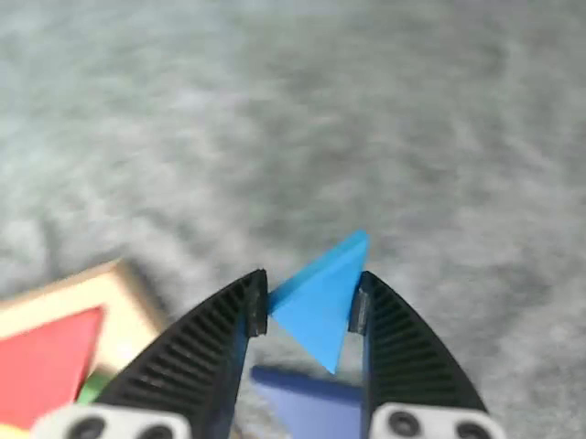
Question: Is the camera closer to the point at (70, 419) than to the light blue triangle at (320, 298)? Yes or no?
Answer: Yes

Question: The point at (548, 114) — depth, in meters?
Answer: 0.114 m

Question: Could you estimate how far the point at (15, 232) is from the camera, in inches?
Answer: 5.4 in

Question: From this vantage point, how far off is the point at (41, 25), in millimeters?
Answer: 112 mm

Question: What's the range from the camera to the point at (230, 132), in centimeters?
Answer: 12.0 cm

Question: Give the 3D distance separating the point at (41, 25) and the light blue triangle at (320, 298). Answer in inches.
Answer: 4.1 in

